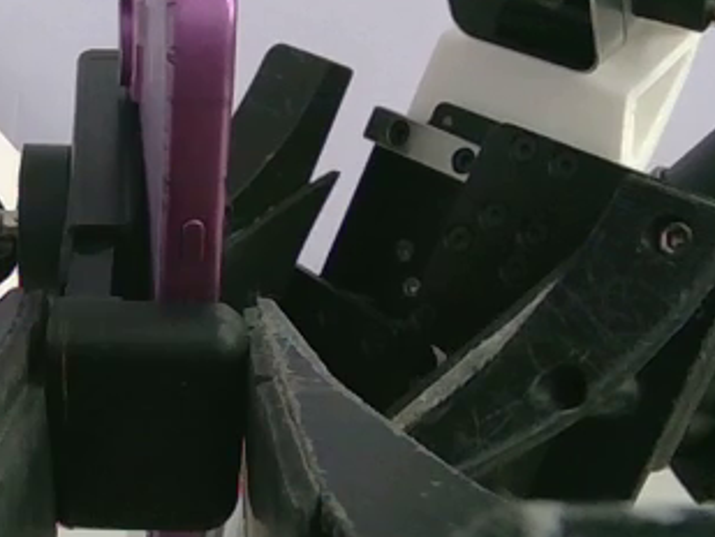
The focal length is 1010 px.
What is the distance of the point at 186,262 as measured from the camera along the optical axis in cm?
11.8

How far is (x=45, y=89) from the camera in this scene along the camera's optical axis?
71.8cm

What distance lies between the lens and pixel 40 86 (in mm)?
718

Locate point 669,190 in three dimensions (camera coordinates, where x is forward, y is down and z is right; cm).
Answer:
(18.9, -1.4, 5.4)

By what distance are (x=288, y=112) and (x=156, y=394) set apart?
0.14 metres

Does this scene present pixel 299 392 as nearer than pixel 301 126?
Yes

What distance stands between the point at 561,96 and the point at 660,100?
0.066 ft

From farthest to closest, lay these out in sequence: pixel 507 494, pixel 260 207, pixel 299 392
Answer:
pixel 260 207
pixel 507 494
pixel 299 392

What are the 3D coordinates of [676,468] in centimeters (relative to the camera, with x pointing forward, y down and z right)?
(32.4, 5.9, 9.3)

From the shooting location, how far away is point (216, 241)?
4.62 inches

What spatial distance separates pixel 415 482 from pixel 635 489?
5.00 inches

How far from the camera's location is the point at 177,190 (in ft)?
0.37

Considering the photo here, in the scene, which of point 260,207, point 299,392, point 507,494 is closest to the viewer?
point 299,392

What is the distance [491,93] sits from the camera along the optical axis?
9.46 inches

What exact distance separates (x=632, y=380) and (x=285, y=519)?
0.16 meters

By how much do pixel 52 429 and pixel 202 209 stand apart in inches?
1.35

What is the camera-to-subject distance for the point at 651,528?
0.04 meters

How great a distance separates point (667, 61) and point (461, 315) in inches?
2.73

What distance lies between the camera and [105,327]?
4.58 inches

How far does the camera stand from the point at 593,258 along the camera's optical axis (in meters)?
0.19

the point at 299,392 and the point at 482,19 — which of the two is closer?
the point at 299,392

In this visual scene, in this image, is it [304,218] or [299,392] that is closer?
[299,392]

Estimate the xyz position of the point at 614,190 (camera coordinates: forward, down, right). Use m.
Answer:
(0.208, -0.016, 0.049)
